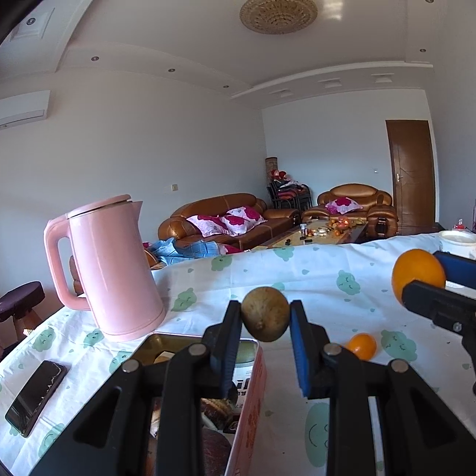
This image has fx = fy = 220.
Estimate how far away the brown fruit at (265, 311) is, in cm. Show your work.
True span: about 2.9 cm
Opposite edges: (265, 286), (265, 342)
Apparent span = 342 - 286 = 56 px
Distance from the camera = focal length * true span / apparent span = 220 * 2.9 / 56 = 11.4 cm
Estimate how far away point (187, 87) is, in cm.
261.8
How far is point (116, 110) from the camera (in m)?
1.81
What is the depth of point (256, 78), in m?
2.99
